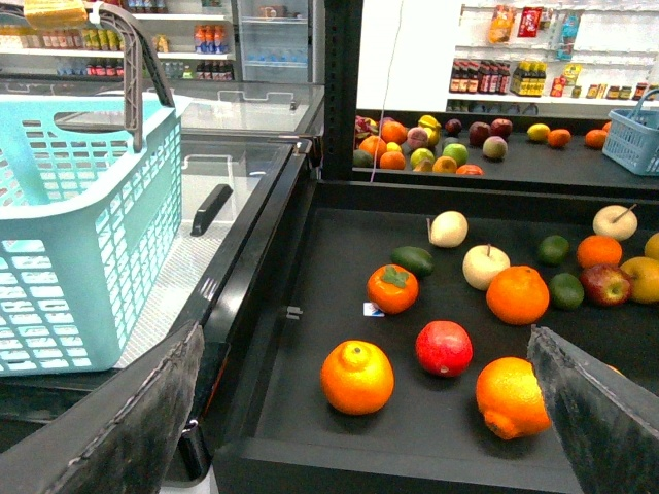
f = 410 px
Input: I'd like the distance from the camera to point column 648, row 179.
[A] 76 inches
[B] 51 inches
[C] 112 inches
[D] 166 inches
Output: B
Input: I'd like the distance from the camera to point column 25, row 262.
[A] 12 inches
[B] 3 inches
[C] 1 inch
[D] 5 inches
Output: A
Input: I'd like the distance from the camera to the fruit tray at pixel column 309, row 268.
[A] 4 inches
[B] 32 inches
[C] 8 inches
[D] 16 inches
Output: B
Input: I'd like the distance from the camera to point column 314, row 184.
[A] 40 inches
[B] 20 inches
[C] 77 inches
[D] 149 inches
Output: A
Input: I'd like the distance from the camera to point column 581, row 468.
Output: 3 inches
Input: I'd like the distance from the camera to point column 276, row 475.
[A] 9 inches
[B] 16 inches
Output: B
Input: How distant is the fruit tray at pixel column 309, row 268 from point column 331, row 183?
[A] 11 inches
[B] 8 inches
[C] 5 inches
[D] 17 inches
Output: A
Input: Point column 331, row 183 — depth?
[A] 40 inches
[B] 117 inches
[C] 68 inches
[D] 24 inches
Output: A
